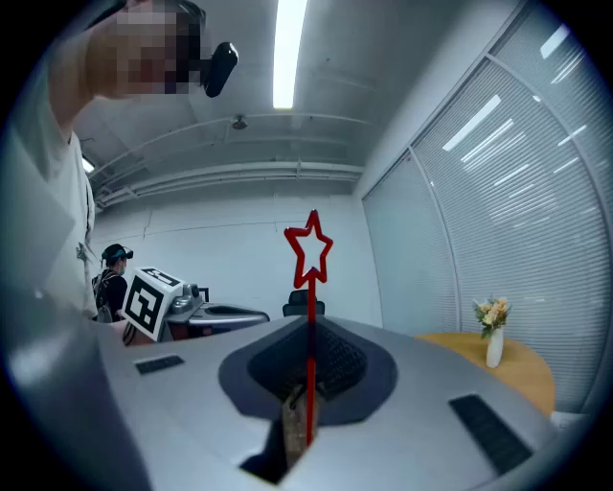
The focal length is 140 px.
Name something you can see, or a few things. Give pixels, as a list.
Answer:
- star stick (310, 354)

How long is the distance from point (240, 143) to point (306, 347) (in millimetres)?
3075

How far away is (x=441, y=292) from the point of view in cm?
92.6

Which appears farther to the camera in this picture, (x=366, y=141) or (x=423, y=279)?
(x=366, y=141)

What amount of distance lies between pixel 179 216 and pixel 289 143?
226.8 cm

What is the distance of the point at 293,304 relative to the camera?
1.653 metres

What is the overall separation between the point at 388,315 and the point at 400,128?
218.4cm

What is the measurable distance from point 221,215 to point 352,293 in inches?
89.91

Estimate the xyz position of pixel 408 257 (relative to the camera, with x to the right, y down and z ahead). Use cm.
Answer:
(100.9, 14.3, 131.4)

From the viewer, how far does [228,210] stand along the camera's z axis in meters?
2.054

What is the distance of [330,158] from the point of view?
2.385m

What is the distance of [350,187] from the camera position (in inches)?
97.40

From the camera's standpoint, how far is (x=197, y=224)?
1.918 metres

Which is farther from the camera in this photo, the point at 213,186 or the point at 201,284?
the point at 213,186

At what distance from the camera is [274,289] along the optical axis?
6.051ft

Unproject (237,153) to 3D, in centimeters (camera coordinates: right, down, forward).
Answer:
(-128.9, -158.5, 216.7)

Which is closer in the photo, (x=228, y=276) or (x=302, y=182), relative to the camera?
(x=228, y=276)

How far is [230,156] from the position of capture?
7.019ft
